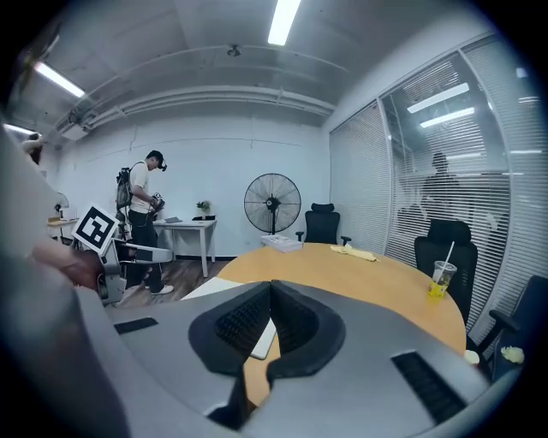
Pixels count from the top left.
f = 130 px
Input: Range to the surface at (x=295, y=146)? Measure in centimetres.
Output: 212.6 centimetres
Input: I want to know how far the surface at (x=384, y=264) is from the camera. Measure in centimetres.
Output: 54.6 centimetres
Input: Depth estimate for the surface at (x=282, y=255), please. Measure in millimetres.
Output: 704 millimetres
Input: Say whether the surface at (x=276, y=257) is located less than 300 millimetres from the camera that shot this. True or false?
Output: false
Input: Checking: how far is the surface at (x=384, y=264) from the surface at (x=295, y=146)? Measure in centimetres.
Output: 219.2 centimetres
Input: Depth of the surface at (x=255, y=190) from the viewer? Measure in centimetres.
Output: 167.8 centimetres
